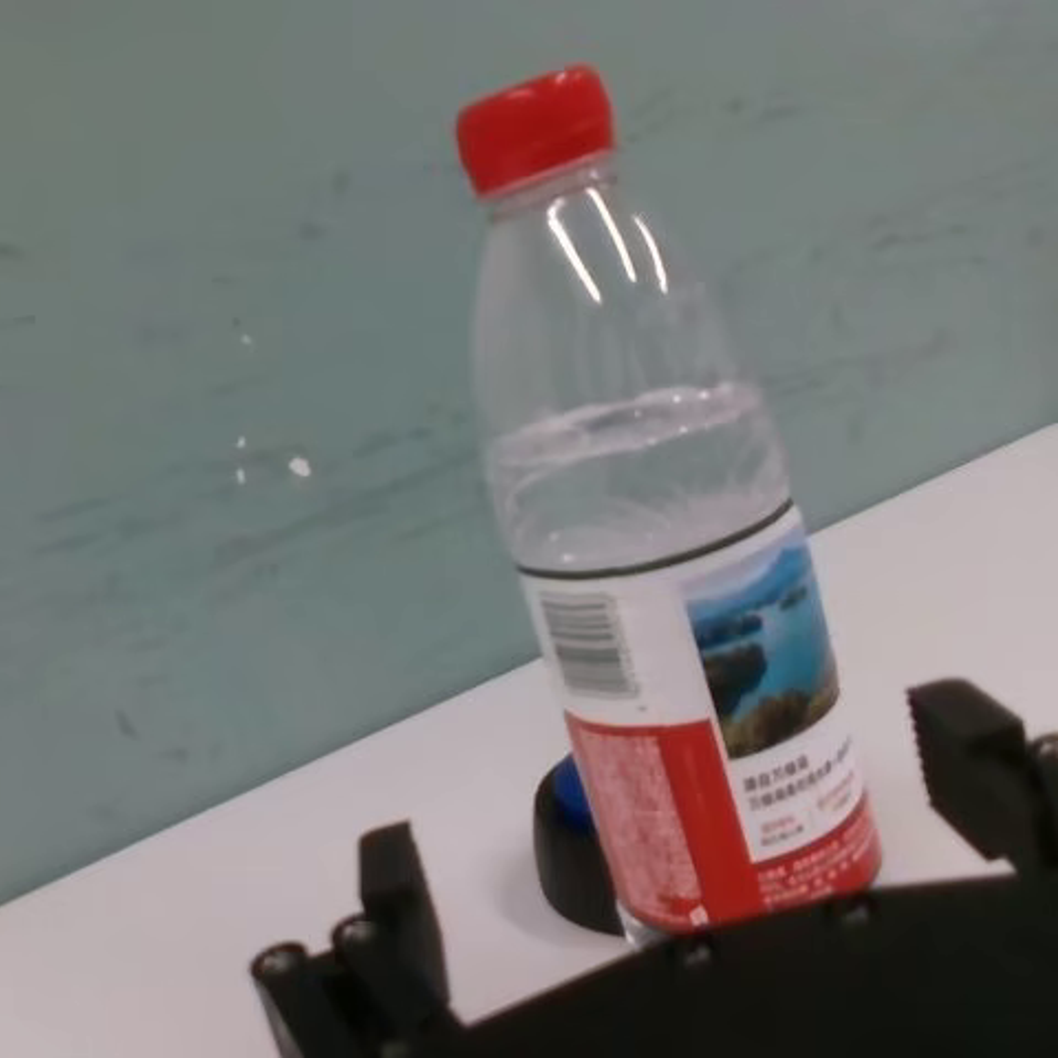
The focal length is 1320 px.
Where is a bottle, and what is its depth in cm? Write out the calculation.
Location: (653, 508)
Endpoints: (501, 532), (786, 462)
Size in the image = sqrt((786 - 501)^2 + (532 - 462)^2) = 293 px
Real size ≈ 6.4 cm
Distance from the camera = focal length * real size / size in the image = 1320 * 6.4 / 293 = 28.8 cm
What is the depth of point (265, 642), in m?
0.571
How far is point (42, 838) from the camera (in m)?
0.542
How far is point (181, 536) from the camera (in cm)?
55.1
